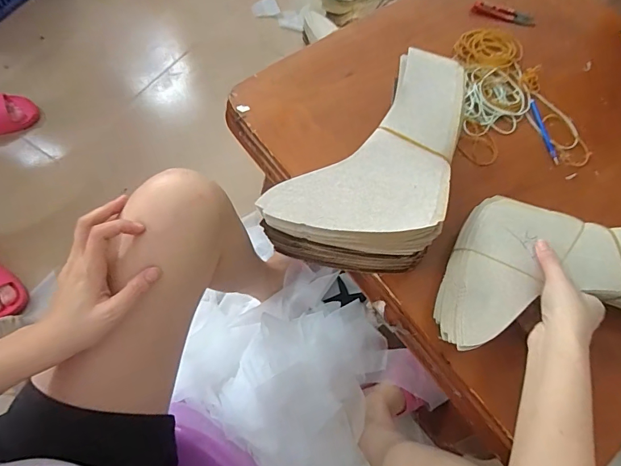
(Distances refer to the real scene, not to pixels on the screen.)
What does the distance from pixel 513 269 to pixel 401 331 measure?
0.14m

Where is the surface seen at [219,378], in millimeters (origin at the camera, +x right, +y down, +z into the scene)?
(-158, 255, 736)

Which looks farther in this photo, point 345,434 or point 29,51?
point 29,51

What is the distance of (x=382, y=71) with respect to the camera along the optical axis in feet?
1.90

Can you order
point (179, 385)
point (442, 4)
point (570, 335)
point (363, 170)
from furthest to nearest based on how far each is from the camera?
point (179, 385) > point (442, 4) > point (363, 170) > point (570, 335)

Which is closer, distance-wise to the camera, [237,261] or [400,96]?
[400,96]

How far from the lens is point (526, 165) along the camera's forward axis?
525 mm

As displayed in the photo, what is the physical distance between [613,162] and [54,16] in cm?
143.9

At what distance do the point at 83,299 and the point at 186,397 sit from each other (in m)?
0.38

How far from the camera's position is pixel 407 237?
0.39 metres

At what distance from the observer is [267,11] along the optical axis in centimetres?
125.3

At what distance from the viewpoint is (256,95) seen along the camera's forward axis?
1.863ft

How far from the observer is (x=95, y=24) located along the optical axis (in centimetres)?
122.0

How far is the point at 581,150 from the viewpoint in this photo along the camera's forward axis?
53.3 cm

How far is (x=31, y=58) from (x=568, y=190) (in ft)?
4.38

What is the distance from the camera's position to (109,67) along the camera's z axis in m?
1.17

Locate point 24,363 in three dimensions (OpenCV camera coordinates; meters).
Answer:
(-0.242, 0.112, 0.372)

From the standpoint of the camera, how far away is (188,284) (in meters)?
0.46

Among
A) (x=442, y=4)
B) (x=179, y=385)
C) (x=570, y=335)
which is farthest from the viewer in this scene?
(x=179, y=385)

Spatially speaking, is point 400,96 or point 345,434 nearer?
point 400,96

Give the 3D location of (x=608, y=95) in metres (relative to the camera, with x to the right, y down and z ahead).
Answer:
(0.439, -0.202, 0.570)

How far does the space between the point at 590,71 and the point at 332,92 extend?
39.4 centimetres

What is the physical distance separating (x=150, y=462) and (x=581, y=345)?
0.45 meters
